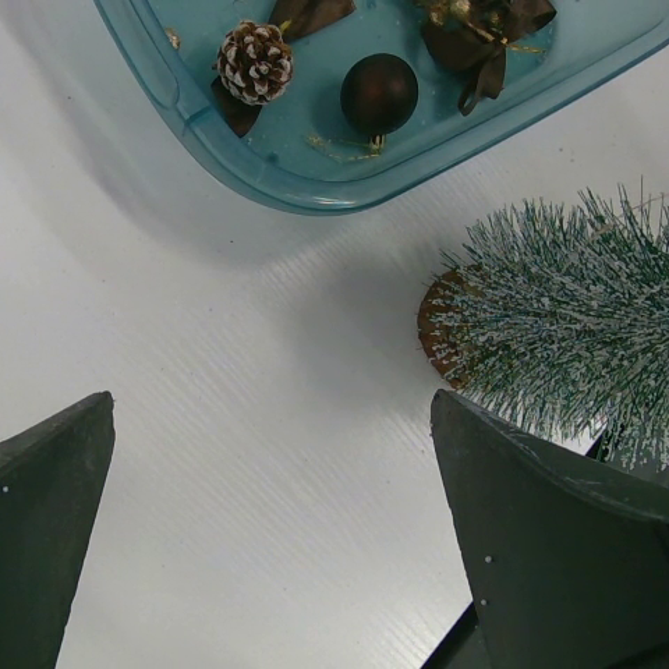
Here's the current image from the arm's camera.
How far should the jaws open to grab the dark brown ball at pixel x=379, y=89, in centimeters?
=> 4.6 centimeters
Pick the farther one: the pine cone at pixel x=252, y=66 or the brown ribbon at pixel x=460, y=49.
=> The brown ribbon
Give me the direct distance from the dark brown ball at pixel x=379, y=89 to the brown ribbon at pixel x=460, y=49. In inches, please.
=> 3.3 inches
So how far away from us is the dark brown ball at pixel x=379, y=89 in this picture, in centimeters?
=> 32.1 centimeters
